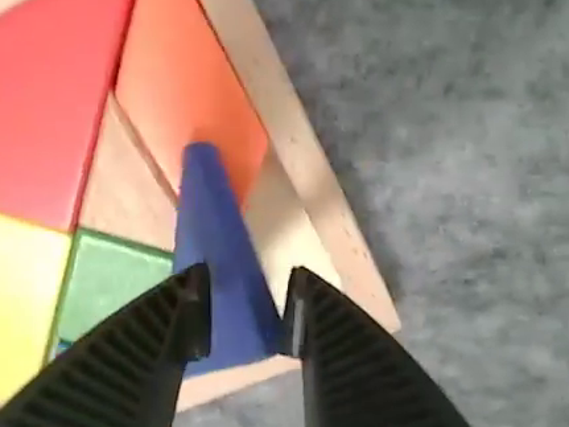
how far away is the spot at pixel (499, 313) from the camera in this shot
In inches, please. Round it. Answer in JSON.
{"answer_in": 7}
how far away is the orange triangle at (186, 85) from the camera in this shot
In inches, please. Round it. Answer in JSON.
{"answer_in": 6}
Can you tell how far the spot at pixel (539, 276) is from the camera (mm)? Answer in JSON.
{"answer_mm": 175}
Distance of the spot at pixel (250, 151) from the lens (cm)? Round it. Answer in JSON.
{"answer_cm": 15}
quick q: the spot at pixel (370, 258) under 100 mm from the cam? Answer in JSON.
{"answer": false}
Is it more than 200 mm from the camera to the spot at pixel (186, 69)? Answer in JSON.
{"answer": false}
